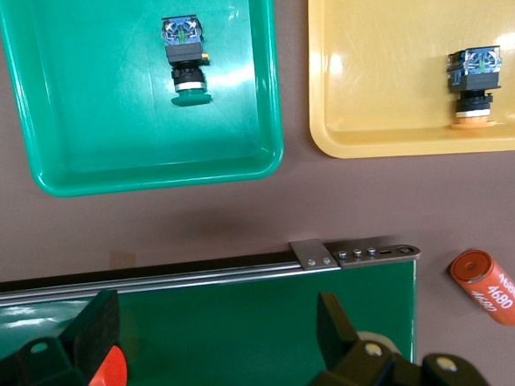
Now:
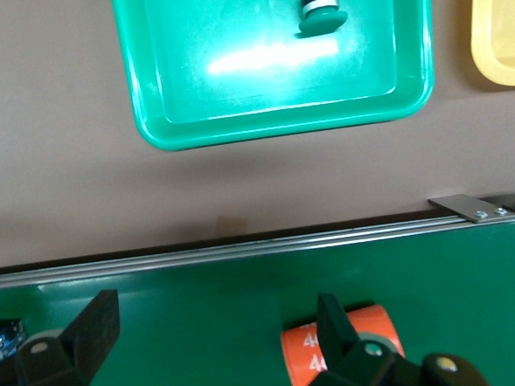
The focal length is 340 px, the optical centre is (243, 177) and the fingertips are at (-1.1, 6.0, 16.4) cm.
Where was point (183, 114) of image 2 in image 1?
[78, 165]
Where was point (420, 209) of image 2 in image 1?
[281, 250]
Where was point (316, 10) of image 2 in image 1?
[183, 91]
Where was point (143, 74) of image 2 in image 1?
[40, 131]
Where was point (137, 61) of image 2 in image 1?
[33, 120]
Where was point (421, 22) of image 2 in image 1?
[271, 103]
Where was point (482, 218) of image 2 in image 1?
[310, 266]
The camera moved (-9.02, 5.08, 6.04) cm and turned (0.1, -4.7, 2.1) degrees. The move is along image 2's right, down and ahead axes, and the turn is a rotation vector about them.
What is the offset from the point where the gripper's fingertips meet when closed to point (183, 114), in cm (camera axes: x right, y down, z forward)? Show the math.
Same point in image 1: (78, 165)
Lens distortion: small
Corrected for the turn = (78, 165) rotated by (-0.1, 4.7, -2.1) degrees = (111, 171)
Disparity in x = 111 − 183 = -72 px
Pixels from centre = 111 − 243 = -132 px
Depth = (focal length × move right − pixels from centre × move ahead) / disparity = (340 × (-9.02) − (-132) × 6.04) / (-72) = (-3066.8 − (-797.28)) / (-72) = -2269.52 / (-72) = 31.5 cm
Right of the camera = (x − centre x) × depth / focal length = (183 − 243) × 31.5 / 340 = -5.6 cm
Down from the camera = (y − centre y) × depth / focal length = (114 − 177) × 31.5 / 340 = -5.8 cm
From the fingertips = (right, down, depth) − fingertips = (-5.6, -5.8, 31.5) − (-1.1, 6.0, 16.4) = (-4.5, -11.8, 15.1) cm
Between the fingers? no
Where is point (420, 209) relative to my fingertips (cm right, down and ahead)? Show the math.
Same point in image 1: (281, 250)
Lens distortion: small
Corrected for the turn = (281, 250) rotated by (-0.1, 4.7, -2.1) degrees = (312, 250)
Disparity in x = 312 − 420 = -108 px
Pixels from centre = 312 − 243 = 69 px
Depth = (focal length × move right − pixels from centre × move ahead) / disparity = (340 × (-9.02) − 69 × 6.04) / (-108) = (-3066.8 − 416.76) / (-108) = -3483.56 / (-108) = 32.3 cm
Right of the camera = (x − centre x) × depth / focal length = (420 − 243) × 32.3 / 340 = 16.8 cm
Down from the camera = (y − centre y) × depth / focal length = (209 − 177) × 32.3 / 340 = 3.0 cm
From the fingertips = (right, down, depth) − fingertips = (16.8, 3.0, 32.3) − (-1.1, 6.0, 16.4) = (17.9, -3.0, 15.9) cm
Between the fingers? no
